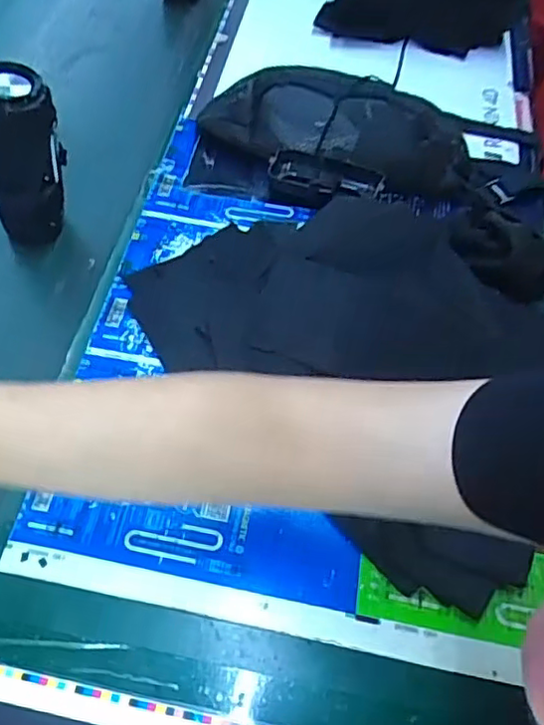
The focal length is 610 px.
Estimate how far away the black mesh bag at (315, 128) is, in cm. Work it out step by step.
Edge pixels: (196, 121), (475, 172)
True size ≈ 30.1 cm
Size in the image = √((475 - 196)² + (172 - 121)²) = 284 px
Depth = focal length × true size / size in the image = 610 × 30.1 / 284 = 64.7 cm
